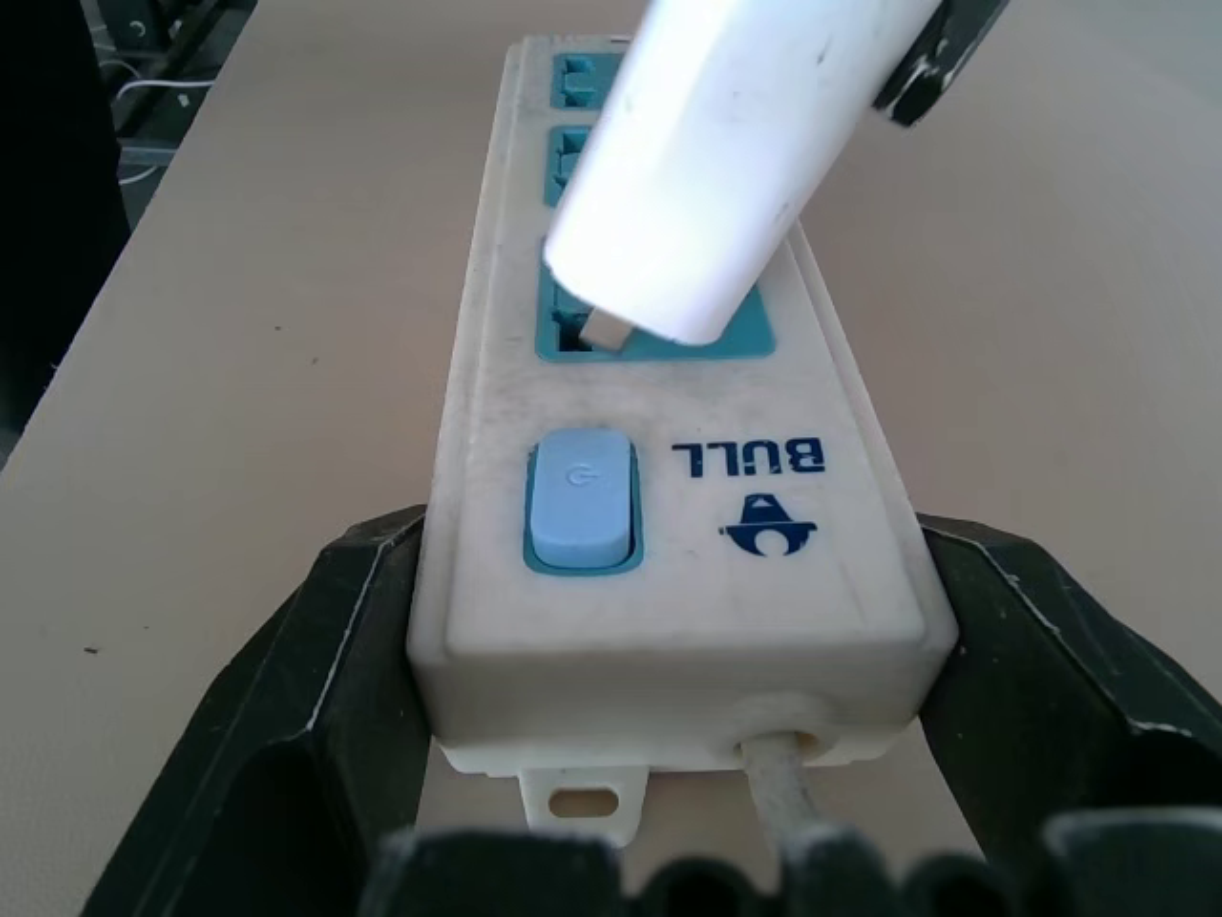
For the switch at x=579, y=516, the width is 1.1 centimeters.
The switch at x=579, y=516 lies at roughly 7.9 centimeters from the camera.
